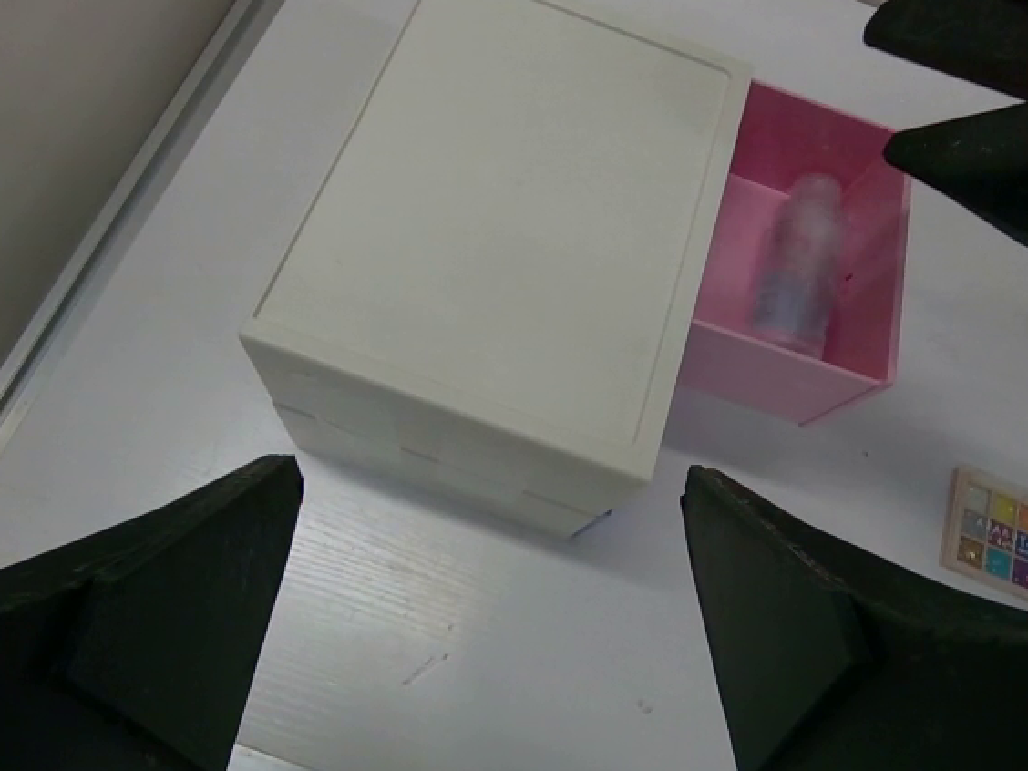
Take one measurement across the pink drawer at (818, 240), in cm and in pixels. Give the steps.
Real size ≈ 16.1 cm
Edge pixels: (777, 414), (849, 116)
Apparent size = √((849 − 777)² + (414 − 116)²) = 307 px
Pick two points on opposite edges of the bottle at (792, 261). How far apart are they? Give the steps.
Real size ≈ 4.0 cm
Edge pixels: (763, 257), (836, 269)
Apparent size = √((836 − 763)² + (269 − 257)²) = 74 px
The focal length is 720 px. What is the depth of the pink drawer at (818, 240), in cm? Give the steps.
Depth = focal length × real size / apparent size = 720 × 16.1 / 307 = 37.8 cm
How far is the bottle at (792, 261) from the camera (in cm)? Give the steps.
Depth = focal length × real size / apparent size = 720 × 4.0 / 74 = 38.9 cm
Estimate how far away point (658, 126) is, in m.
0.335
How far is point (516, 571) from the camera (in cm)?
41.6
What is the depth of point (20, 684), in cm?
6.7
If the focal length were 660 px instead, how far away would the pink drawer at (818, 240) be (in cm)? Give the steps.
Depth = focal length × real size / apparent size = 660 × 16.1 / 307 = 34.6 cm
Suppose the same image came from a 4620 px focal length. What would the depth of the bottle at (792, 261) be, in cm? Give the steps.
Depth = focal length × real size / apparent size = 4620 × 4.0 / 74 = 249.7 cm
